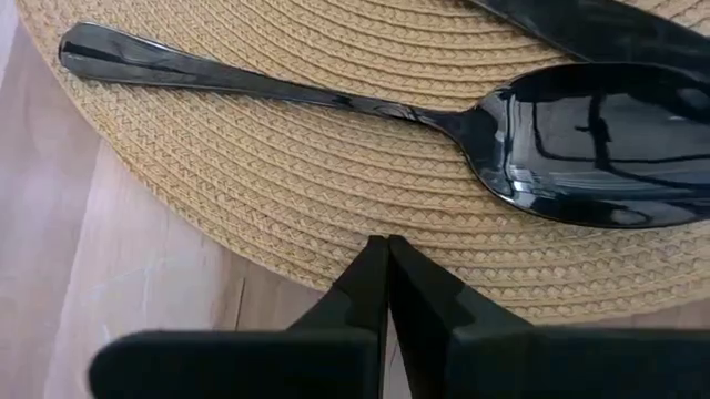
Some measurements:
[request] which way to nudge the arm for the dark metal spoon @ (478, 130), left or right
Return JSON.
[reply] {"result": "right"}
[request] The dark metal spoon @ (478, 130) - up or down from the gripper's centerline in the wrist image? Return JSON.
[reply] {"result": "up"}
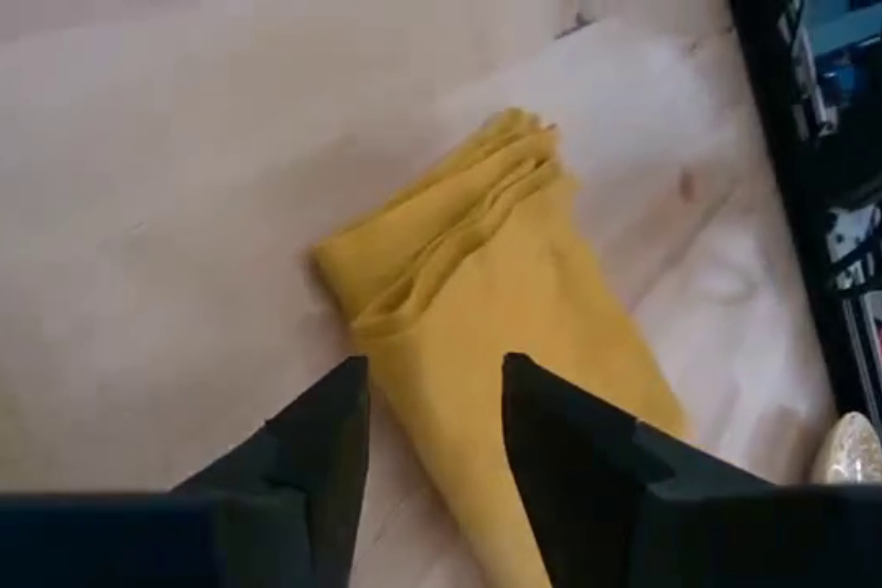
[request] which way to nudge the arm for the folded napkin @ (515, 276), left or right
Return JSON.
[reply] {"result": "right"}
